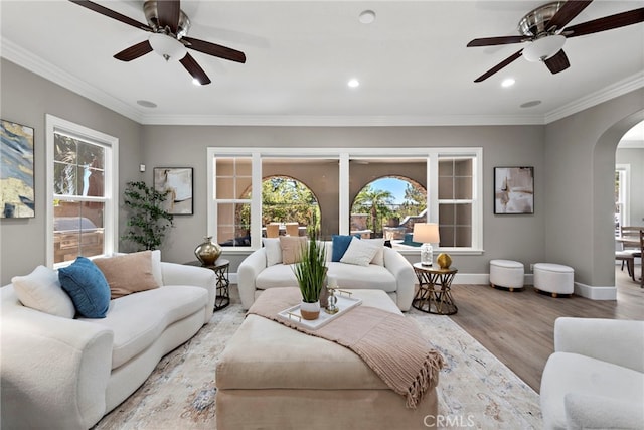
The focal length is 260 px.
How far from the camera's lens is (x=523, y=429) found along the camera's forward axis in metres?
1.44

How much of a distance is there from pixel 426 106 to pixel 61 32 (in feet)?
13.0

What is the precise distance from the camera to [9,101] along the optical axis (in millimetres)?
2273

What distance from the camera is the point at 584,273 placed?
3555mm

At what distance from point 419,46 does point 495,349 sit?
277 centimetres

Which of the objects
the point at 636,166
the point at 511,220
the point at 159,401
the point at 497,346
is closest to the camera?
the point at 159,401

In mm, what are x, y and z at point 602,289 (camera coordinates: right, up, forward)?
(3779, -1004, 3441)

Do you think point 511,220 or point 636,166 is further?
point 636,166

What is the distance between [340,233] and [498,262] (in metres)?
2.46

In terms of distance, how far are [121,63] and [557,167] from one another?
19.2ft

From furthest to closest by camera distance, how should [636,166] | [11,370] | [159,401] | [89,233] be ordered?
[636,166] > [89,233] > [159,401] > [11,370]

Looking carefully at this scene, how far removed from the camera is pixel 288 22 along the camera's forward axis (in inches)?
78.5

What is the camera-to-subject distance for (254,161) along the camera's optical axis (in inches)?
163

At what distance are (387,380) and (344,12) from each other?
95.2 inches

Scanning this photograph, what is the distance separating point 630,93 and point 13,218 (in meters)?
6.61

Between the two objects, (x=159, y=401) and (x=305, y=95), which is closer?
(x=159, y=401)

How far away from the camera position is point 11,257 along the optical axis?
2.29m

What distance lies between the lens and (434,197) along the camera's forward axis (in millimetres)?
4211

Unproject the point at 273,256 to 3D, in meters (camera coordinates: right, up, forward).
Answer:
(-0.67, -0.57, 3.50)

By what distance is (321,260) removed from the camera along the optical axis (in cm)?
174

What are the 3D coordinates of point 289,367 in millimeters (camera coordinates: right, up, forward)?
(-173, -802, 1347)

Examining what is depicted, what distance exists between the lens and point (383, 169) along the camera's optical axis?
17.0 feet

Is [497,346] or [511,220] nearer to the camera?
[497,346]
